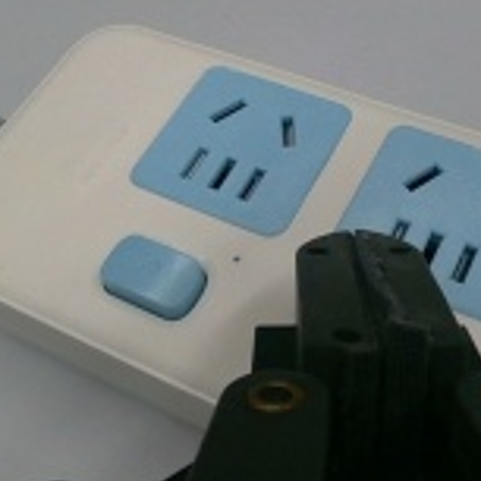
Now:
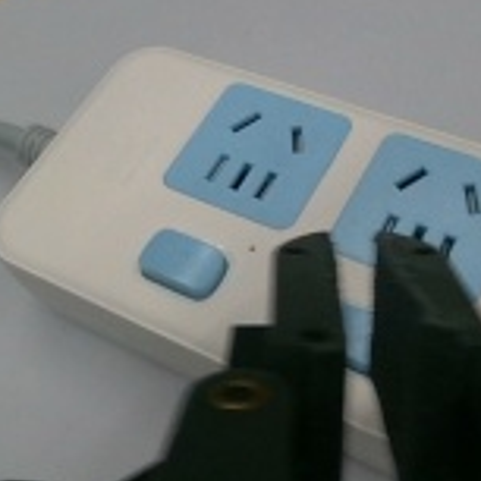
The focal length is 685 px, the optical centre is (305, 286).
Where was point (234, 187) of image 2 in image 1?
[214, 186]
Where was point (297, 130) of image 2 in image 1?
[287, 121]
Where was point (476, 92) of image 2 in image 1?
out of view
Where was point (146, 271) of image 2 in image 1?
[108, 286]
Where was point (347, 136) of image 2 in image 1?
[347, 129]
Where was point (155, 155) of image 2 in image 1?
[121, 148]
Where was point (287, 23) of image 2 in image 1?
[271, 6]
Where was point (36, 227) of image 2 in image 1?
out of view
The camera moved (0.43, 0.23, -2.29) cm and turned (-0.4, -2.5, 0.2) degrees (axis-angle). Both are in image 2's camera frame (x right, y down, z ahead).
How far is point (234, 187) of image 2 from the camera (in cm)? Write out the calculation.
Match in image 1: (214, 186)
Lens distortion: small
Corrected for the turn = (214, 186) rotated by (0.4, 2.5, -0.2) degrees = (244, 182)
Parallax in x = 244 − 234 = 10 px
Pixels from centre = 244 − 305 = -61 px
Depth = (focal length × move right − pixels from centre × move ahead) / parallax = (685 × 0.43 − (-61) × (-2.29)) / 10 = (294.55 − 139.69) / 10 = 154.86 / 10 = 15.5 cm
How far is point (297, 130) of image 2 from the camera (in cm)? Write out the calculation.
Match in image 1: (287, 121)
Lens distortion: small
Corrected for the turn = (287, 121) rotated by (0.4, 2.5, -0.2) degrees = (316, 116)
Parallax in x = 316 − 297 = 19 px
Pixels from centre = 316 − 305 = 11 px
Depth = (focal length × move right − pixels from centre × move ahead) / parallax = (685 × 0.43 − 11 × (-2.29)) / 19 = (294.55 − (-25.19)) / 19 = 319.74 / 19 = 16.8 cm
